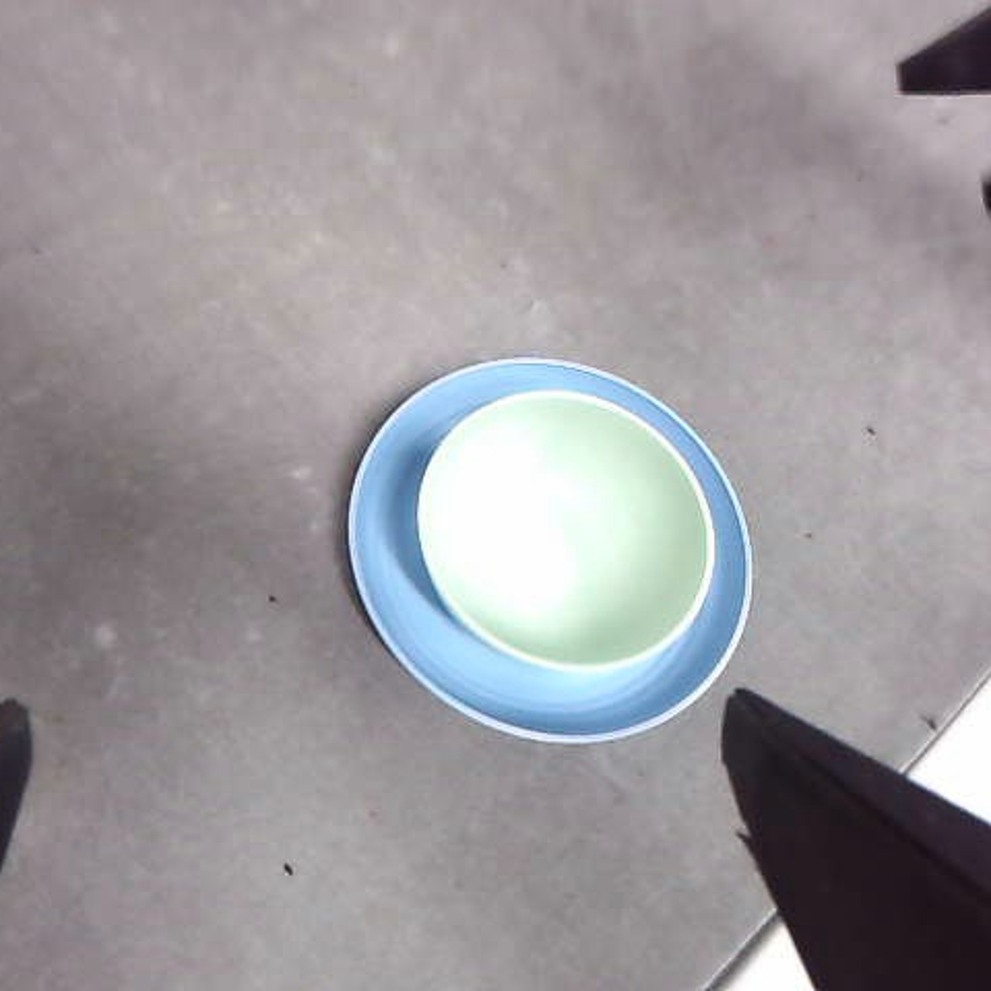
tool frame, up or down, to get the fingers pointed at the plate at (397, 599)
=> It's down.
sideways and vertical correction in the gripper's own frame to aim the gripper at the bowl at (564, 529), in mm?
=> It's 94mm to the right and 115mm down.
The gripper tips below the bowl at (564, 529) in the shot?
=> Yes.
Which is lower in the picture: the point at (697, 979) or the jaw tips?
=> In the picture, the point at (697, 979) appears lower than the jaw tips.
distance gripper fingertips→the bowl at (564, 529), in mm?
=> It measures 375mm.
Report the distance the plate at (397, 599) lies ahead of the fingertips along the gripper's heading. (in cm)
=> 30.5cm.
